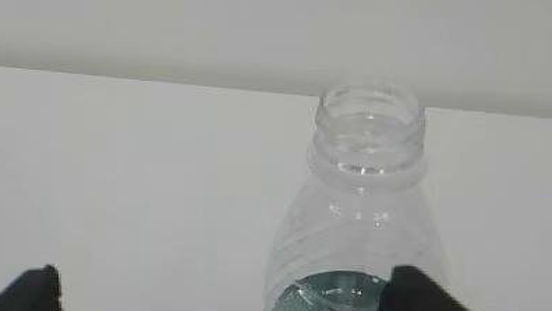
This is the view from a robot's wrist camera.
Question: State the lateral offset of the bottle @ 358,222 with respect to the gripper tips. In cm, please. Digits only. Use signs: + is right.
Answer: 4.3

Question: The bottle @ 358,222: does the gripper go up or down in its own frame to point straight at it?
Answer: down

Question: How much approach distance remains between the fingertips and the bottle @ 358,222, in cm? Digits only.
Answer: 6.9

